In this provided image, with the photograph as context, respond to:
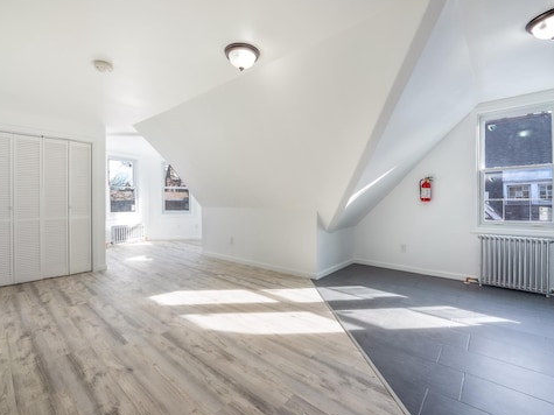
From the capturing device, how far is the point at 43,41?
6.69ft

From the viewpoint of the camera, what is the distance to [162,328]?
245cm

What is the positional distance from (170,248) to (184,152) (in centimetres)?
307

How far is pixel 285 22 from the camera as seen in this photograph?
1.94m

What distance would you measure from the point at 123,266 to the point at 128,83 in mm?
3337

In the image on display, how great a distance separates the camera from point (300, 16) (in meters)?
1.89

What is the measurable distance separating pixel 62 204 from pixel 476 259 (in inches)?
251

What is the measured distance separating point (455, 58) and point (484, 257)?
2807 millimetres

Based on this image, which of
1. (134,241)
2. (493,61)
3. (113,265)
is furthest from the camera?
(134,241)

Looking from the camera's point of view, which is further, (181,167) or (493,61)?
(181,167)

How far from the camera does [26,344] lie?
6.92ft

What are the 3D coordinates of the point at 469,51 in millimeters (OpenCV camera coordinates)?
(1760, -1444, 2492)

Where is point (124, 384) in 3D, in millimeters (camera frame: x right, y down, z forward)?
(-1012, 1156, 1687)

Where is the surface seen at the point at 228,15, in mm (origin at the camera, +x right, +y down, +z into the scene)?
(-362, -1387, 1842)

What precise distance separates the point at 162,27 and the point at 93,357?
259 cm

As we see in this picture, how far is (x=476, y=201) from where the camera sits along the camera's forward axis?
158 inches

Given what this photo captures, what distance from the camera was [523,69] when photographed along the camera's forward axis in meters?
2.91

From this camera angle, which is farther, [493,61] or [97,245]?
[97,245]

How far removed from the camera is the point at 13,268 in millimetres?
3530

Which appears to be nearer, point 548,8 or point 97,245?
point 548,8

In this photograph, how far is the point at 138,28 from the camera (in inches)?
76.4

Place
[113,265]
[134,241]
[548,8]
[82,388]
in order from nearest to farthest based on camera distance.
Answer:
[82,388], [548,8], [113,265], [134,241]

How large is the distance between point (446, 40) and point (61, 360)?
3.86m
